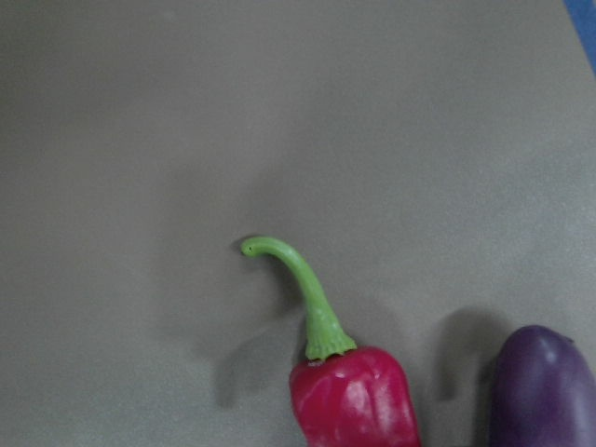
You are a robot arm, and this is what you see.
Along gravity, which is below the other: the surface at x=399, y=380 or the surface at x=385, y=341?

It's the surface at x=385, y=341.

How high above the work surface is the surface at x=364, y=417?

It's 3.0 cm up.

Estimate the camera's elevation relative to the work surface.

It's 16.3 cm up.

